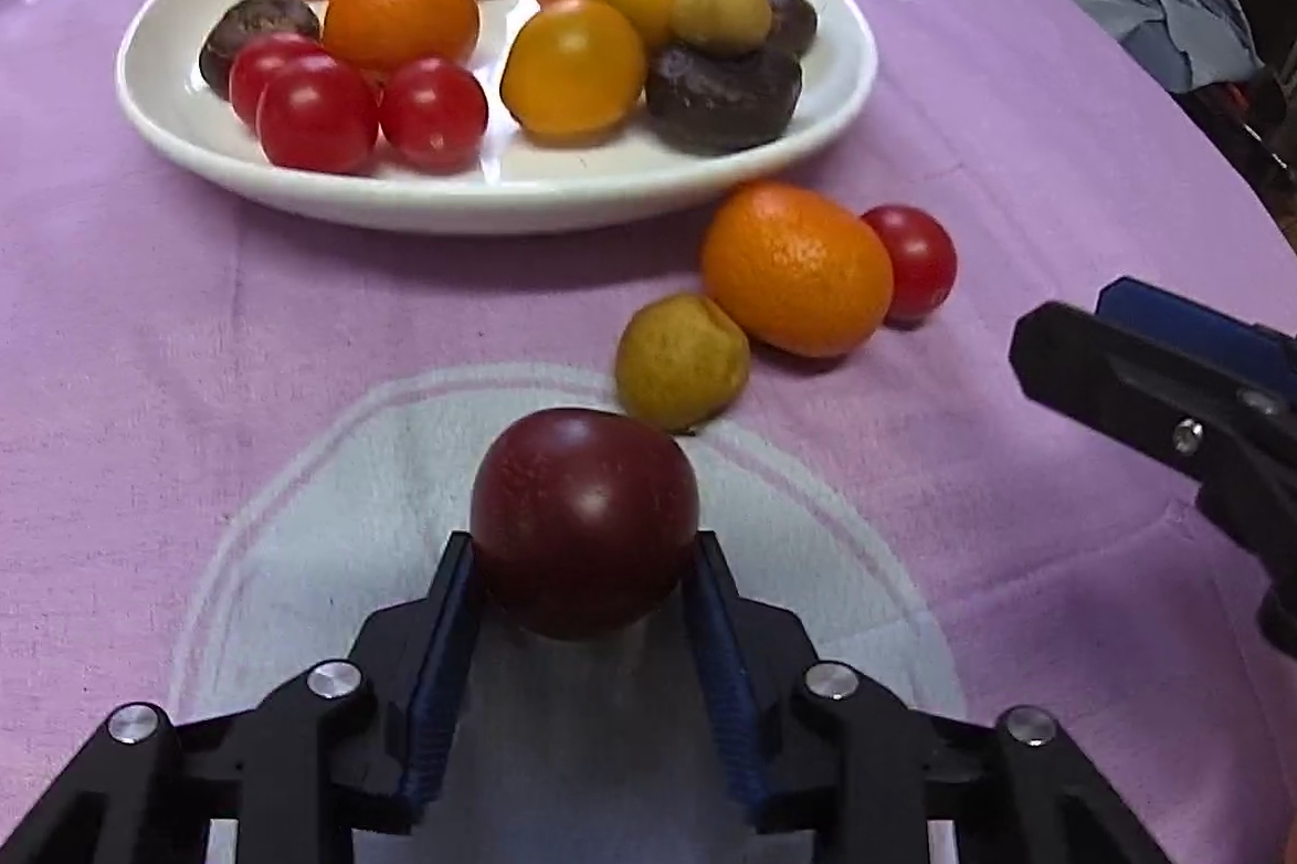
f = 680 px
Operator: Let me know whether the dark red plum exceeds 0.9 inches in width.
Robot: Yes
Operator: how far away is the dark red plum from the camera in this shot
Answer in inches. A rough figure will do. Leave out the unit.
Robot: 4
